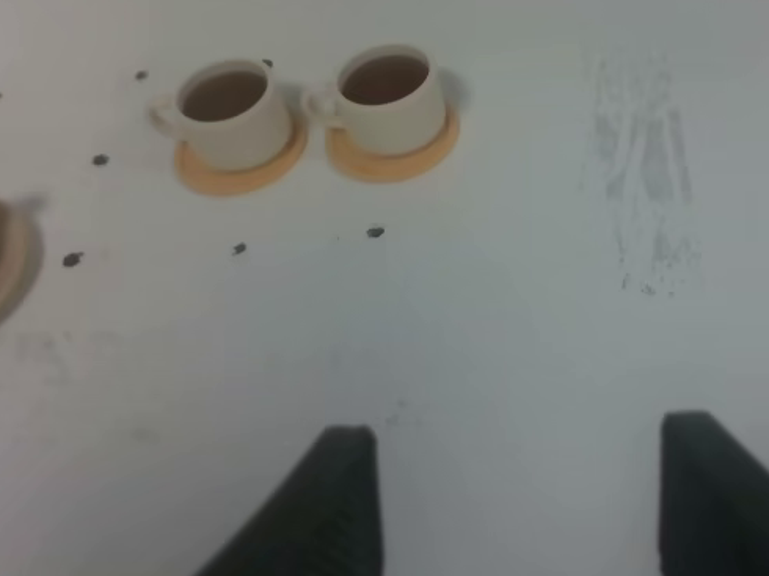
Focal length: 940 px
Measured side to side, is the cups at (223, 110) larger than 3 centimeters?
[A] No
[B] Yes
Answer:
B
